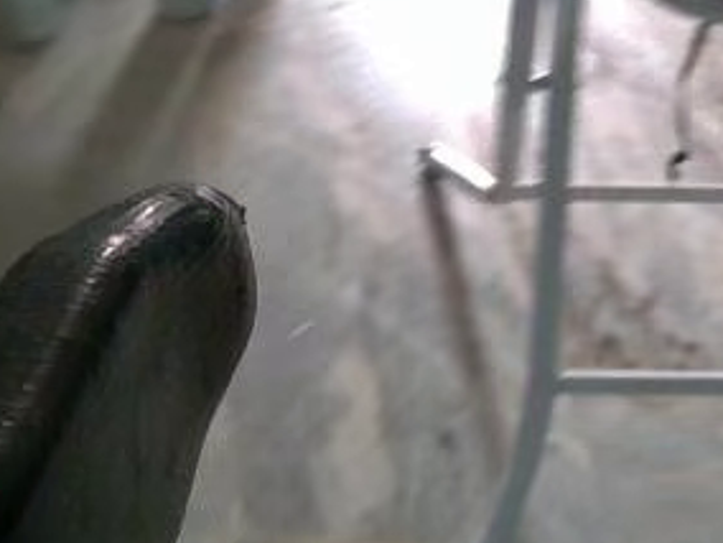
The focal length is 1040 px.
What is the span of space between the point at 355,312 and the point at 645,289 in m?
0.30

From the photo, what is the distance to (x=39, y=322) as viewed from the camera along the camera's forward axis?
2.89 inches

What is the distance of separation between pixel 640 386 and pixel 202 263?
29.99 inches

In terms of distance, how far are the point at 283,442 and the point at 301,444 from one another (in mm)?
17

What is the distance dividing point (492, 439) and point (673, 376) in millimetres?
213

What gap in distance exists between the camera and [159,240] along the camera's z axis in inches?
3.35

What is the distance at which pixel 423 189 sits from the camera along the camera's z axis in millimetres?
1194

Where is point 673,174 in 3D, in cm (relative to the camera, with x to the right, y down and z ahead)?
(36.6, -11.1, 117.1)

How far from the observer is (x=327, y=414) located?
3.276 feet

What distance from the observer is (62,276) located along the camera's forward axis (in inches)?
3.09

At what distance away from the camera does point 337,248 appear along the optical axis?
1.14m

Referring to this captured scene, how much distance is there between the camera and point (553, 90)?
702 mm

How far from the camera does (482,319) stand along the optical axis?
105.3 cm

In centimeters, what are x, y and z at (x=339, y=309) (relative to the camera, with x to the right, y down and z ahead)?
(-1.8, 3.9, 108.2)

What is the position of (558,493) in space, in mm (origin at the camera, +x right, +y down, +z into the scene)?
(177, 196, 921)

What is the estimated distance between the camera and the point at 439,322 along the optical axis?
41.68 inches

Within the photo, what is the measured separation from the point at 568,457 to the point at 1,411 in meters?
0.92
